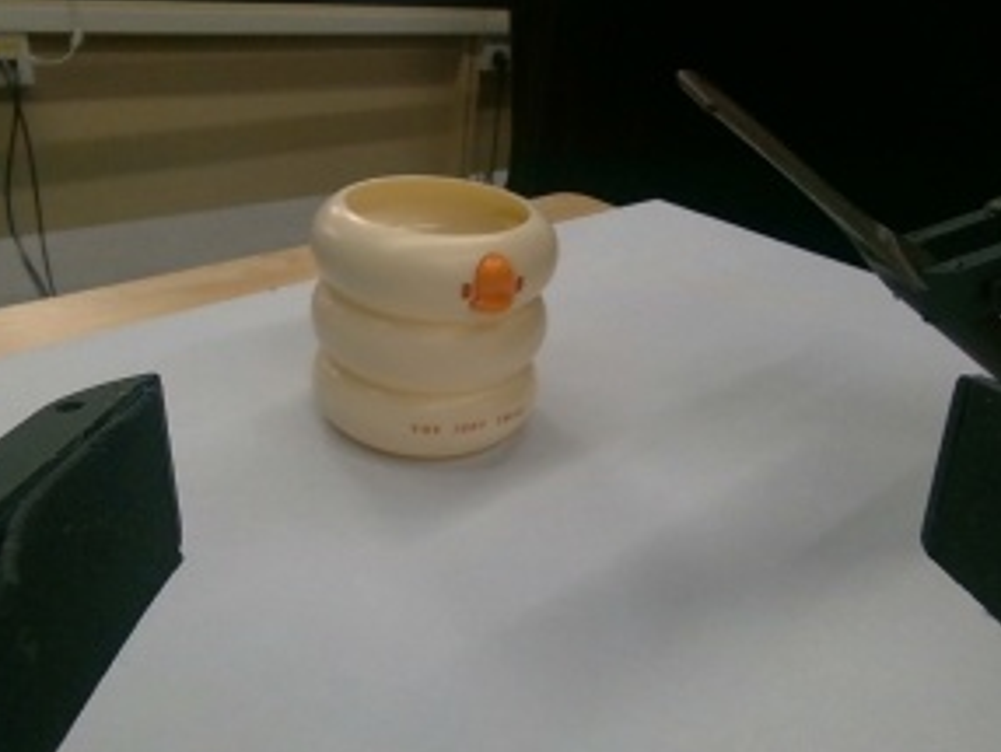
How wide must the gripper open to fit around the cream holder seen at (428, 243) in metres? Roughly is fine. Tell me briefly.
=> About 0.10 m, judging by the image.
